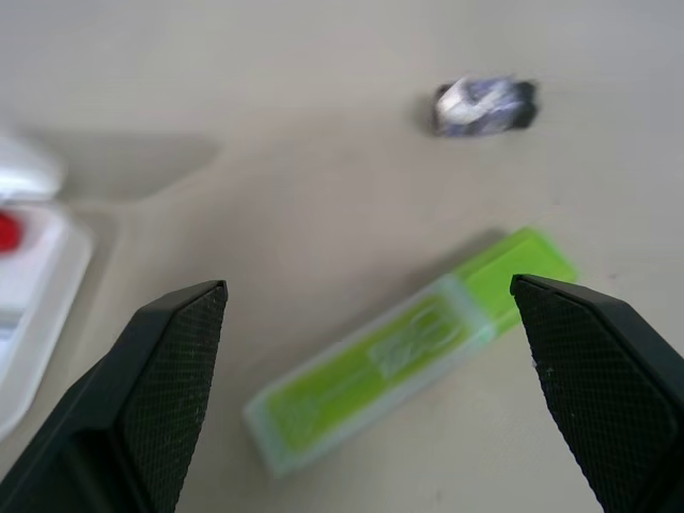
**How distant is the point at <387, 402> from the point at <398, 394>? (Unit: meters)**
0.005 meters.

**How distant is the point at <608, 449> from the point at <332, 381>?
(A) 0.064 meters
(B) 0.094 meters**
B

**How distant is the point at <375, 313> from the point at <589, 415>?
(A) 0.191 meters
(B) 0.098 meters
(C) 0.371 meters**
B

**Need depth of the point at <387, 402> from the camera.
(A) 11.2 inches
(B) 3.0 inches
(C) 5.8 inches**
C

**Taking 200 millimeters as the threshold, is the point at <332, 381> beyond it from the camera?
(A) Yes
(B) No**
B

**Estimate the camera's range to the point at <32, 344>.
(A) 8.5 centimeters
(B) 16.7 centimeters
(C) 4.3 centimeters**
B

